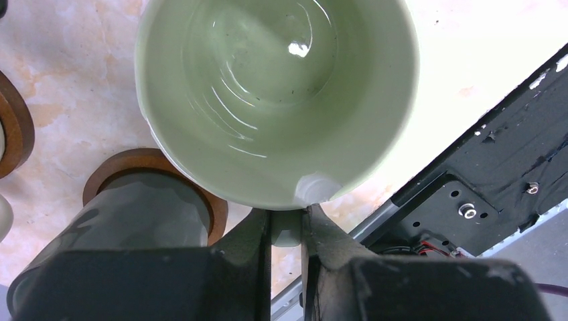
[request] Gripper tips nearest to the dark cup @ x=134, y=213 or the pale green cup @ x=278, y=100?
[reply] pale green cup
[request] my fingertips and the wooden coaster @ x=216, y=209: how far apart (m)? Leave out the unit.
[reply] 0.10
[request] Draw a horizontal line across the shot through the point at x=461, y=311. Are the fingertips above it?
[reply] yes
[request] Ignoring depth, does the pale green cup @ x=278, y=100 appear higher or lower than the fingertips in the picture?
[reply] higher
